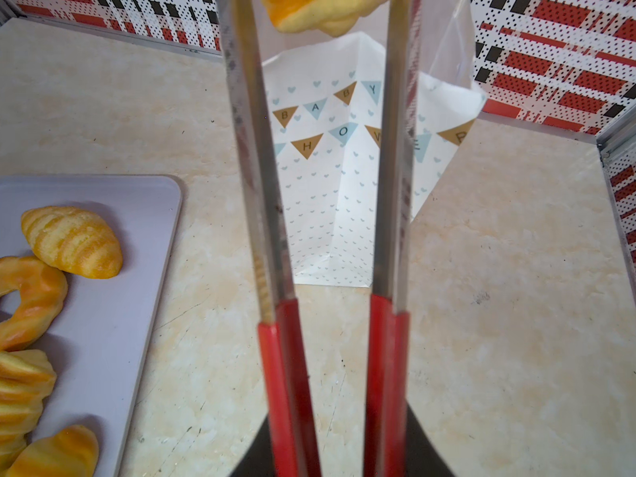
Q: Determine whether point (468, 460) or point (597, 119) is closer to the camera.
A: Point (468, 460)
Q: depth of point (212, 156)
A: 416 mm
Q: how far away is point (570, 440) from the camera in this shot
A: 263 mm
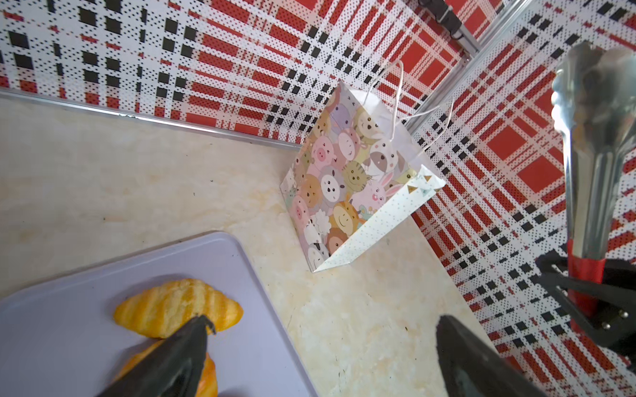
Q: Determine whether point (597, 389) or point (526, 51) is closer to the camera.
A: Point (597, 389)
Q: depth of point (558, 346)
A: 589 mm
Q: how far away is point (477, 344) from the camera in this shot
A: 75 mm
